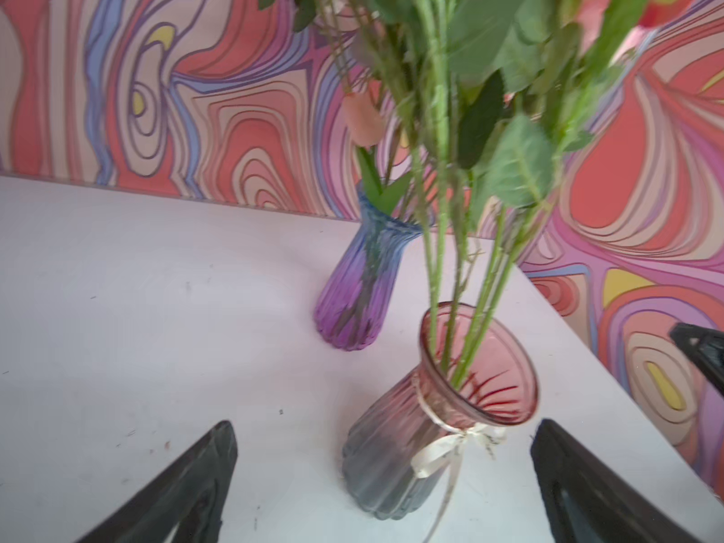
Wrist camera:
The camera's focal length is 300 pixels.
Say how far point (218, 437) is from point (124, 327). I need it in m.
0.375 meters.
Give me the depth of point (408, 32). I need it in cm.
15.1 centimeters.
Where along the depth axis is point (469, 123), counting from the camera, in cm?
19.1 centimeters.
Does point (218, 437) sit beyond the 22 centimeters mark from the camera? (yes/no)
No.
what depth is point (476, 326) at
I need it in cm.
23.7 centimeters.
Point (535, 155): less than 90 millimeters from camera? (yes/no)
No.
